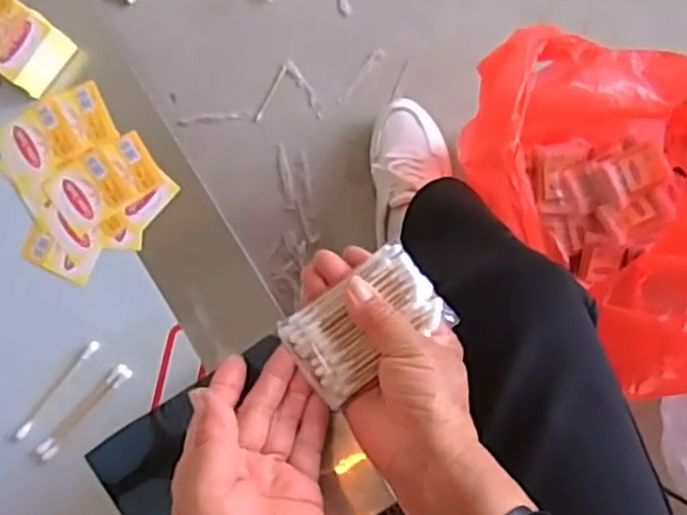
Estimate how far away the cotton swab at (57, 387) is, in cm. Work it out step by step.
Edge pixels: (97, 340), (12, 442)
Actual size ≈ 8.0 cm
Size in pixels = sqrt((97 - 12)^2 + (442 - 340)^2) = 133 px
Focal length ≈ 690 px
Depth = focal length * actual size / size in pixels = 690 * 8.0 / 133 = 41.5 cm
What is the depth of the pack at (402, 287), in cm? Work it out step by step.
Edge pixels: (304, 376), (430, 281)
Actual size ≈ 9.1 cm
Size in pixels = sqrt((430 - 304)^2 + (376 - 281)^2) = 158 px
Depth = focal length * actual size / size in pixels = 690 * 9.1 / 158 = 39.7 cm
